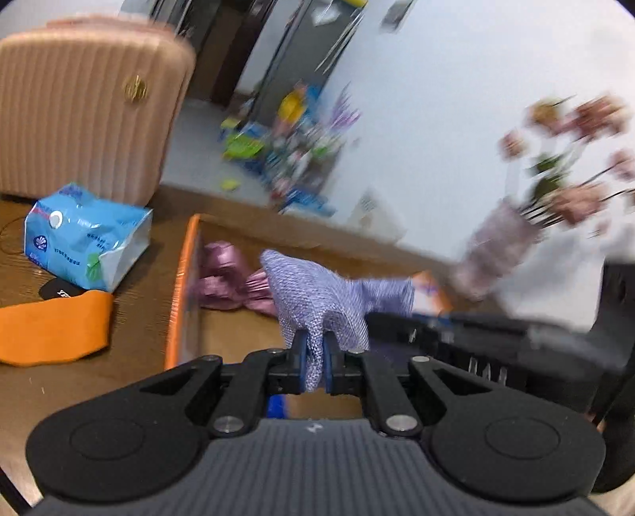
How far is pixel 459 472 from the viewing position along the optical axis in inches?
1.63

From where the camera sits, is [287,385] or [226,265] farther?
[226,265]

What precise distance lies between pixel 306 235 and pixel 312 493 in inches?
18.92

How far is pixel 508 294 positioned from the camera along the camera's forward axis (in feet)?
2.410

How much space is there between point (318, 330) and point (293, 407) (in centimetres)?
15.4

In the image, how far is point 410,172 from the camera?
1.257 m

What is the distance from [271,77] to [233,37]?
5.890 feet

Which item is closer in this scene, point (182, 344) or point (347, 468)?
point (347, 468)

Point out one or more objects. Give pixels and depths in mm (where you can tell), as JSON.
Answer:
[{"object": "ribbed pink hard-shell suitcase", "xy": [85, 106], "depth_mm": 216}, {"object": "lilac woven cloth", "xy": [317, 293], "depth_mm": 148}, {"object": "shiny pink satin pouch", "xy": [226, 275], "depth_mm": 274}, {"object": "brown wooden table", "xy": [139, 329], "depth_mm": 241}, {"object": "flat orange cloth", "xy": [52, 327]}]

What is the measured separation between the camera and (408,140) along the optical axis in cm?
129.2

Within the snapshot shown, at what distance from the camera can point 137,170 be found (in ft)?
0.954

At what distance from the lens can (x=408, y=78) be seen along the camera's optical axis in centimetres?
133.1

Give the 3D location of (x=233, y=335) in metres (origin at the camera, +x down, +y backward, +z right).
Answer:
(0.071, -0.288, -0.084)

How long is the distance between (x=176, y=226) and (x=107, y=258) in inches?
6.16

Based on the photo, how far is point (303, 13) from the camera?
1.945m

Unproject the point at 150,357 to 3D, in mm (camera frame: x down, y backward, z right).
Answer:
(82, -228, -149)

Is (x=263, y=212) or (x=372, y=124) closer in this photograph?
(x=263, y=212)

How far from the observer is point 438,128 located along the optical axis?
3.661ft
